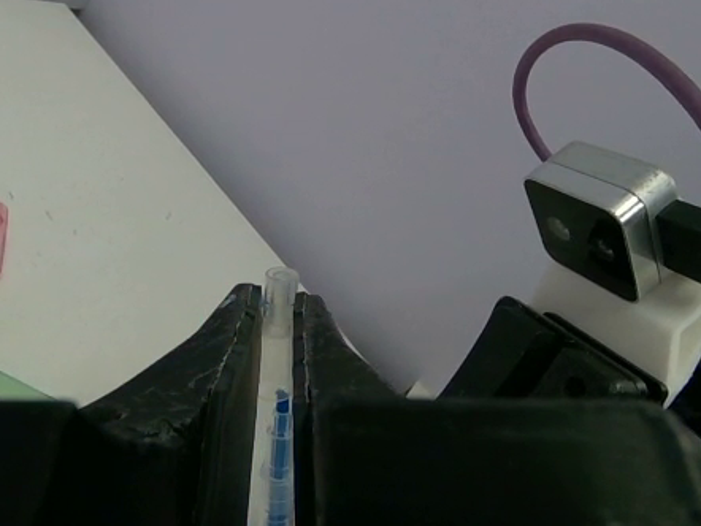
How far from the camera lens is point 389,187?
0.759 meters

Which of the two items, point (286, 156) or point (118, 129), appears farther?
point (286, 156)

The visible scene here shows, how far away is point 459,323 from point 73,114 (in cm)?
51.7

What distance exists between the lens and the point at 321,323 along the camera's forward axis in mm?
121

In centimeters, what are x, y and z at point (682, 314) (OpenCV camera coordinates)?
(9.9, 1.5, 19.4)

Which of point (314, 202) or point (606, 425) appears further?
point (314, 202)

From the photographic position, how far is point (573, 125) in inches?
25.99

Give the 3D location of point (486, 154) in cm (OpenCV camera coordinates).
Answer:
(15.0, -12.2, 70.6)

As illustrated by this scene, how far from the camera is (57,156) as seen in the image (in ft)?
2.039

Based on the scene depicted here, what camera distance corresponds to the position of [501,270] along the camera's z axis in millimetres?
735

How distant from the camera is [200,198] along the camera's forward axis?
754 mm

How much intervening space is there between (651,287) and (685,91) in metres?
0.070

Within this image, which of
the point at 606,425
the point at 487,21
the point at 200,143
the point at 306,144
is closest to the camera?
the point at 606,425

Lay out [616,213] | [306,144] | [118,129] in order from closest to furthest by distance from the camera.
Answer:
[616,213]
[118,129]
[306,144]

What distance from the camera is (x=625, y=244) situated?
19.0 centimetres

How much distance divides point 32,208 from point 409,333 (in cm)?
46.5

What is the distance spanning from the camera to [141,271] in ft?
1.980

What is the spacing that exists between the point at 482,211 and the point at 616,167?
53.1 cm

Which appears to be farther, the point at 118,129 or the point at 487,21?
the point at 118,129

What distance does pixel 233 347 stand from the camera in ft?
0.348

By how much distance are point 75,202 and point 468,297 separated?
1.493 feet

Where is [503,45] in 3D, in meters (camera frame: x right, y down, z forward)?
(0.162, -0.233, 0.667)

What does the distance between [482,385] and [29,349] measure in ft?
1.273
